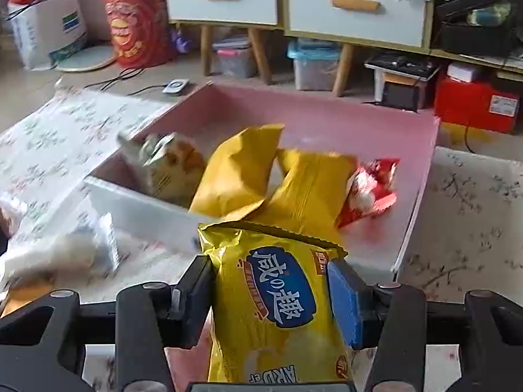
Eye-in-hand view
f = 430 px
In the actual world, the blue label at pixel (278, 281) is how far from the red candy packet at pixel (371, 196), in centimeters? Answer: 20.8 centimeters
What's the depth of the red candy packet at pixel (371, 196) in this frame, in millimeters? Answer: 315 millimeters
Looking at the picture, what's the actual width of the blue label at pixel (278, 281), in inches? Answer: 0.6 inches
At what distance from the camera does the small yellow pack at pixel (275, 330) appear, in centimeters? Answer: 11.3 centimeters
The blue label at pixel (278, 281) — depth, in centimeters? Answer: 12.0 centimeters
